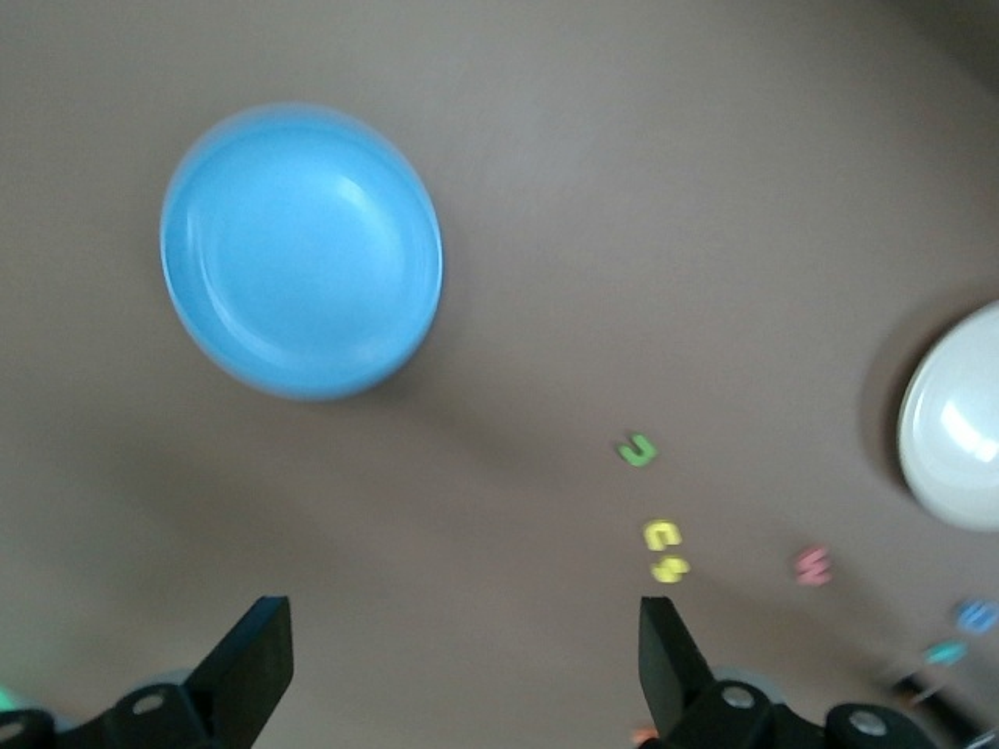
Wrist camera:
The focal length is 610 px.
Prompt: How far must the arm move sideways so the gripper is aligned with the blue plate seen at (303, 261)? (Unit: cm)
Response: left 14.0

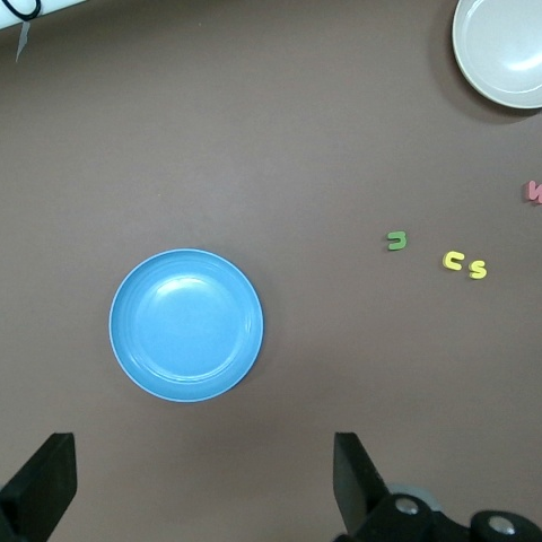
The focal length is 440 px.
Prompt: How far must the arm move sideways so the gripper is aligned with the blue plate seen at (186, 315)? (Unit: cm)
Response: left 5.3

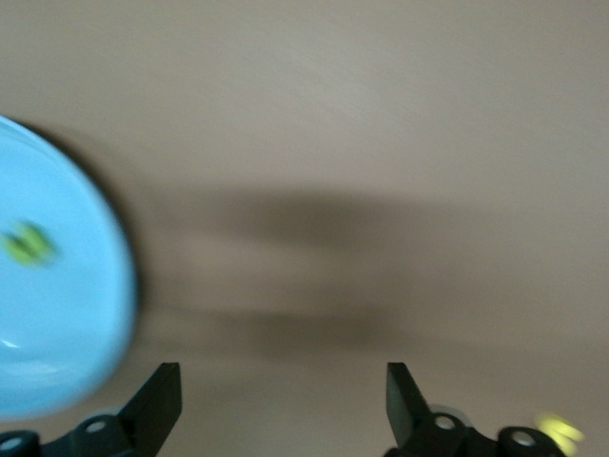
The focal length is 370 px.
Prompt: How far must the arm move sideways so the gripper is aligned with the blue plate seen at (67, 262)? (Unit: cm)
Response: left 14.3

